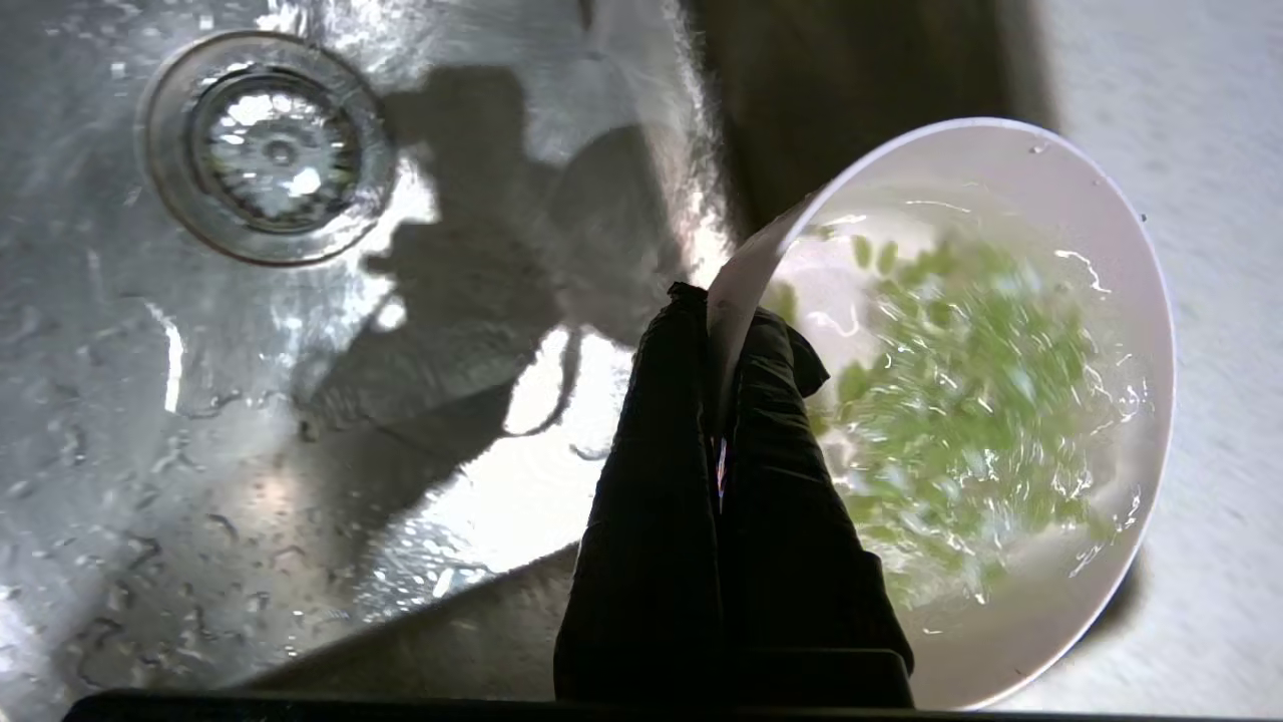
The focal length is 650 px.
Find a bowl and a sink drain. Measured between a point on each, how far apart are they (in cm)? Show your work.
Bowl: at (986, 640), depth ≈ 15.6 cm
Sink drain: at (269, 151), depth ≈ 33.4 cm
Offset in the image plane ≈ 32.9 cm
Depth offset = 33.4 - 15.6 = 17.8 cm
Straight-line distance = √(offset in the image plane² + depth offset²) = √(32.9² + 17.8²) = 37.4 cm
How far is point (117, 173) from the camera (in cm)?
31.7
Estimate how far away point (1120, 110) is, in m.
0.20
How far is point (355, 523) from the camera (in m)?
0.37
